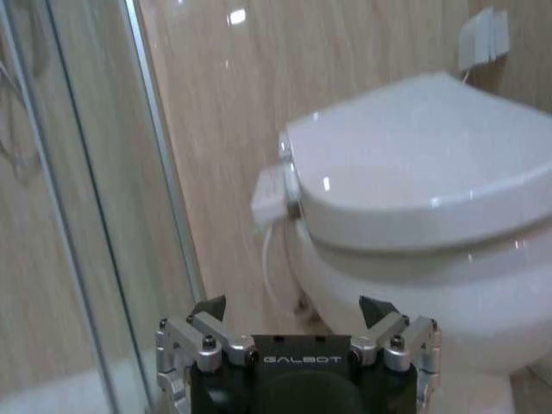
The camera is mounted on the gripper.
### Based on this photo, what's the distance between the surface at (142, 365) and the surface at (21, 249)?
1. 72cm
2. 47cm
1. 72cm

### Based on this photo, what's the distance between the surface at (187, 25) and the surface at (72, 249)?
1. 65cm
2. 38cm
1. 65cm

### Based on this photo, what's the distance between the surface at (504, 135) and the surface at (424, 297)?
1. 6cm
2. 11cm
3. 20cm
3. 20cm

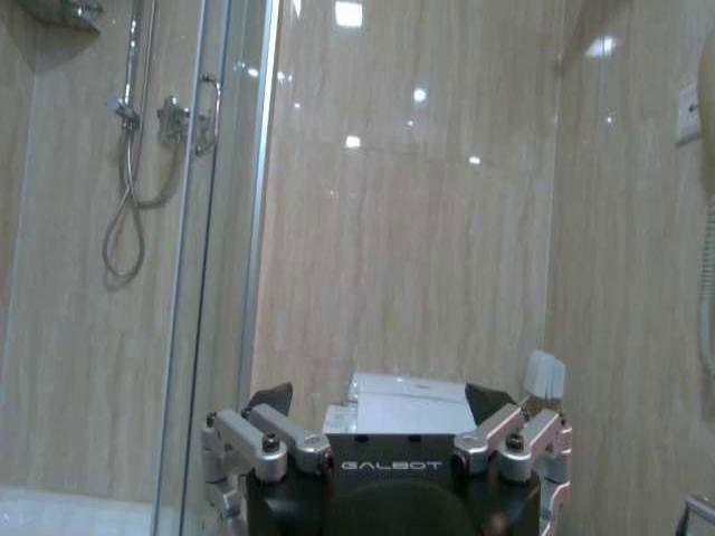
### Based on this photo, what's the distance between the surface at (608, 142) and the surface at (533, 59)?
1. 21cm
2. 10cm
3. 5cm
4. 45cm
4. 45cm

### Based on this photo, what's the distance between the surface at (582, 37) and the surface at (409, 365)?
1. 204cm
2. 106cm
2. 106cm

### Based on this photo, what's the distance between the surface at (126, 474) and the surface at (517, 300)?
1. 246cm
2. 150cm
2. 150cm

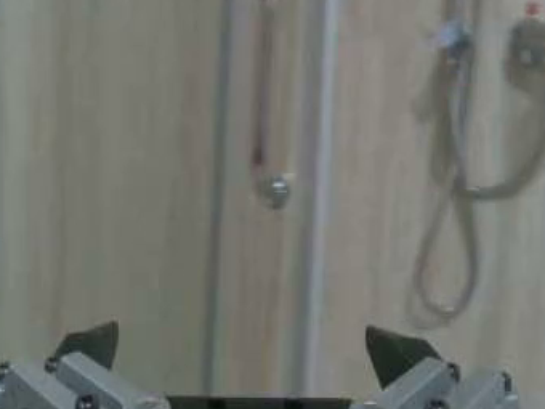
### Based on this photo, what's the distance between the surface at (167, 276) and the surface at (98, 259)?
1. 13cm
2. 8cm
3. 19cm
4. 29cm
3. 19cm

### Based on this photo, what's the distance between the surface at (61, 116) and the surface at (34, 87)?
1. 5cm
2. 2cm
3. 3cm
1. 5cm

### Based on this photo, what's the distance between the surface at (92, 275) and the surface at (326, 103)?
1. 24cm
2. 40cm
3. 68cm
3. 68cm

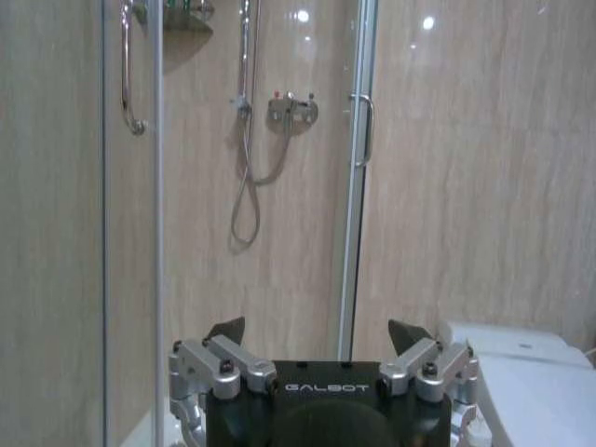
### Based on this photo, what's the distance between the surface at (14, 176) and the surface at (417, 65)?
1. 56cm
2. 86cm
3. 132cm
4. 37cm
3. 132cm

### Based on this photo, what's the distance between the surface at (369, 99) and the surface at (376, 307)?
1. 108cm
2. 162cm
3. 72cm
3. 72cm

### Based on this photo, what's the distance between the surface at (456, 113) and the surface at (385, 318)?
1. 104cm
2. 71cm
2. 71cm

